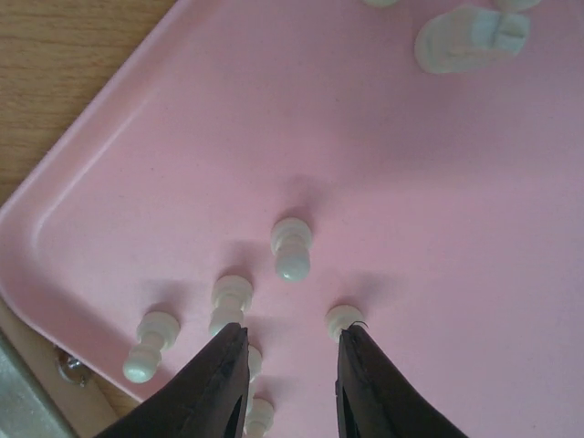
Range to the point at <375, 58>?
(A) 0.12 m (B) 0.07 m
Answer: A
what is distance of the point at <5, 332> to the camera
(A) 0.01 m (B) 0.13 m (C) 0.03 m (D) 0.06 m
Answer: B
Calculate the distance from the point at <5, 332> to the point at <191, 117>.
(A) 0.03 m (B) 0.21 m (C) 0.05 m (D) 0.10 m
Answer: D
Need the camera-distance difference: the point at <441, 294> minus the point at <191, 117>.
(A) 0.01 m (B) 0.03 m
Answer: B
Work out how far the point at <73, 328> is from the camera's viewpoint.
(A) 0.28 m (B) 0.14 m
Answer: B
